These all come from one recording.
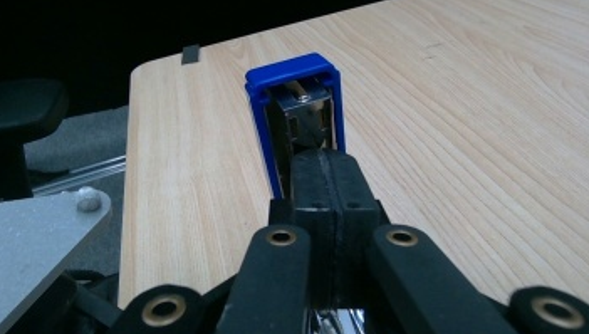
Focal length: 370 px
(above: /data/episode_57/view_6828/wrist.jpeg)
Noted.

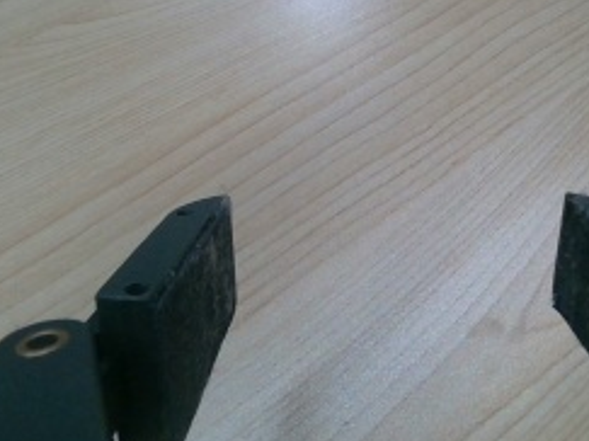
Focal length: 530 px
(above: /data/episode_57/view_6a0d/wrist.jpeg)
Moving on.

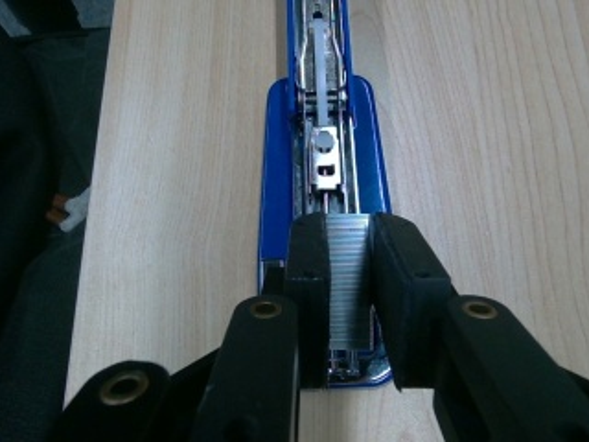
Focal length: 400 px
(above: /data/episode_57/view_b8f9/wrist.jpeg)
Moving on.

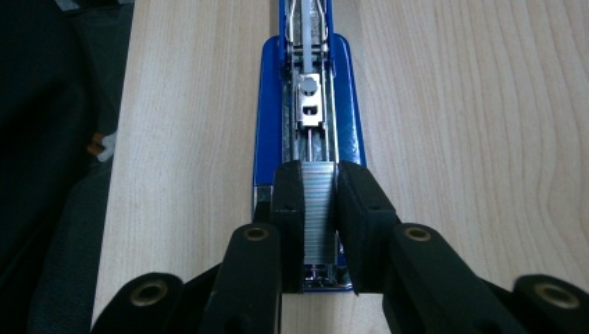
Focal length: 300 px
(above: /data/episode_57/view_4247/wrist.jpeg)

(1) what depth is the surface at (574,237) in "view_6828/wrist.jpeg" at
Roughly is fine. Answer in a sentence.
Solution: Its depth is about 20 centimeters.
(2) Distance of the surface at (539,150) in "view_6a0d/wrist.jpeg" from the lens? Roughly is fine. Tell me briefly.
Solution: Around 18 centimeters.
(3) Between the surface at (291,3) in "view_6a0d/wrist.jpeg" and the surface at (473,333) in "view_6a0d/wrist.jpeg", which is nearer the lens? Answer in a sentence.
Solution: The surface at (473,333) in "view_6a0d/wrist.jpeg" is in front.
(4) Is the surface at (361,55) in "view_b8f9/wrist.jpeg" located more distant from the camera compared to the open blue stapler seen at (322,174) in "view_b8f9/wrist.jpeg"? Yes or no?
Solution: yes
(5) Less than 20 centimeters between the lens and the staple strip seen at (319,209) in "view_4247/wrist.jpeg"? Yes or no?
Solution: yes
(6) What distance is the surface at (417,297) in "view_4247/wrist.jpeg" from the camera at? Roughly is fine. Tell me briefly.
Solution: 6 centimeters.
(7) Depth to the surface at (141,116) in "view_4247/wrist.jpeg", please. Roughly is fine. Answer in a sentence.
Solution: The depth is 17 centimeters.
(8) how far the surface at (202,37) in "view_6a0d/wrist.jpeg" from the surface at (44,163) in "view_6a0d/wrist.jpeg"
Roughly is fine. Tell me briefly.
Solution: About 9 centimeters.
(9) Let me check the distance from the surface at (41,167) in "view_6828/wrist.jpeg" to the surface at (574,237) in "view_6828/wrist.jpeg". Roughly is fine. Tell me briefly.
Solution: Somewhere around 161 centimeters.
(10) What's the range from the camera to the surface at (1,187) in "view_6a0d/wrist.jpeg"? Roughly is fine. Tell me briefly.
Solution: Roughly 20 centimeters.
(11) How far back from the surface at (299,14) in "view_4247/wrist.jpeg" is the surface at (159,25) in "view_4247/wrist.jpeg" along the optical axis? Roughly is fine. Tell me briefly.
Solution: Approximately 4 centimeters.
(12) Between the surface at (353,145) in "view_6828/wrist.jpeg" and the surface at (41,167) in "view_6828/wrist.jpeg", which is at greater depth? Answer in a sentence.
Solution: That would be the surface at (41,167) in "view_6828/wrist.jpeg".
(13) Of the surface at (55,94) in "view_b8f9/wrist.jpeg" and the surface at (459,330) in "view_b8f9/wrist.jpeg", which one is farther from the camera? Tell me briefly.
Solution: The surface at (55,94) in "view_b8f9/wrist.jpeg", by depth.
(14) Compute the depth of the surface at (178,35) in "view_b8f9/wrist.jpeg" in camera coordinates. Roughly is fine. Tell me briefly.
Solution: Somewhere near 20 centimeters.
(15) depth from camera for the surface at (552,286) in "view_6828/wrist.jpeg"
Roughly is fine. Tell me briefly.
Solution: Somewhere near 18 centimeters.
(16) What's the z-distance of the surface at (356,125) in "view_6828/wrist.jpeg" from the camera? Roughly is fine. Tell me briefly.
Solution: Approximately 29 centimeters.
